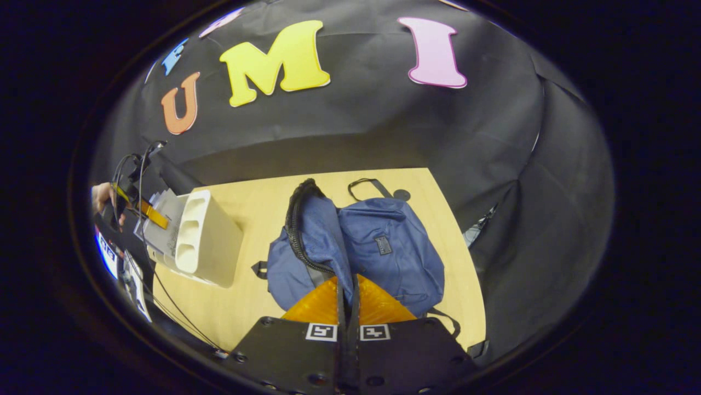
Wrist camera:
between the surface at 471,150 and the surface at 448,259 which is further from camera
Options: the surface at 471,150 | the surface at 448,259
the surface at 471,150

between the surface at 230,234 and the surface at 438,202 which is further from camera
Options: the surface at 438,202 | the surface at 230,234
the surface at 438,202

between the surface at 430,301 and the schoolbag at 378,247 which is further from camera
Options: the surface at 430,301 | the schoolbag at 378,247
the schoolbag at 378,247

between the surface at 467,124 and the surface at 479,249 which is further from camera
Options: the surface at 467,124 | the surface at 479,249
the surface at 479,249

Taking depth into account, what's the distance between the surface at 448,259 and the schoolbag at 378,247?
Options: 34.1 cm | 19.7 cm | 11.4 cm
19.7 cm

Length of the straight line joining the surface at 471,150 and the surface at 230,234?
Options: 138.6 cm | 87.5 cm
87.5 cm

